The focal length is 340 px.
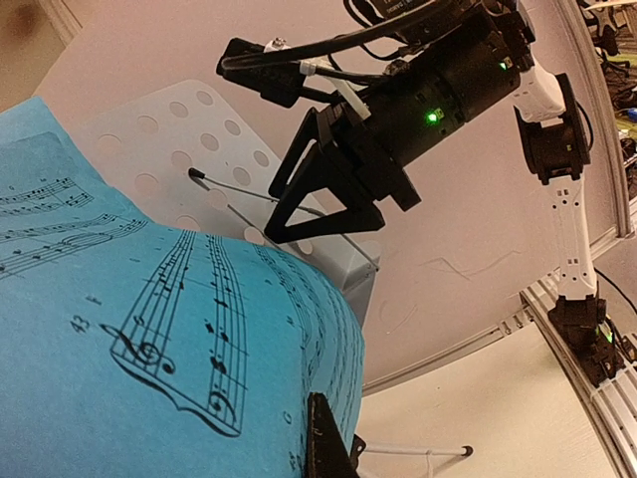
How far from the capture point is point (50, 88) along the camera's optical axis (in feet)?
1.583

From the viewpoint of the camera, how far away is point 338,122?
191 mm

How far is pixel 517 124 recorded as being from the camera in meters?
0.498

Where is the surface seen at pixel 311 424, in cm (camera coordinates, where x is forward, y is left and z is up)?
(7.4, 0.0, -4.7)

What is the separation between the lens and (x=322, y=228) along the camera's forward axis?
219mm

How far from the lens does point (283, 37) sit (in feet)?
1.498

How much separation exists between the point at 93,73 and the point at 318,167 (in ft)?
1.802

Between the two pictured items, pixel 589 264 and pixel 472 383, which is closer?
pixel 589 264

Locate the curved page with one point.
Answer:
(149, 330)

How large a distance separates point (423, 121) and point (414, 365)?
68.0 centimetres

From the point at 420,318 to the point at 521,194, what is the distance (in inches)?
12.81

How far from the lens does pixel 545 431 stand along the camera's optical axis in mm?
399

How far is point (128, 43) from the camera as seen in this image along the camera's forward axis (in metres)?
0.456

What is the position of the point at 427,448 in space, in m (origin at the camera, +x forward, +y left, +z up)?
(0.513, -0.218, -0.398)

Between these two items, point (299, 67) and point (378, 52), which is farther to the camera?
point (378, 52)

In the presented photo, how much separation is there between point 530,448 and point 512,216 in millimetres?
423

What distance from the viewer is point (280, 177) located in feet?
0.869

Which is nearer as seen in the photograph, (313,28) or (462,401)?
(313,28)
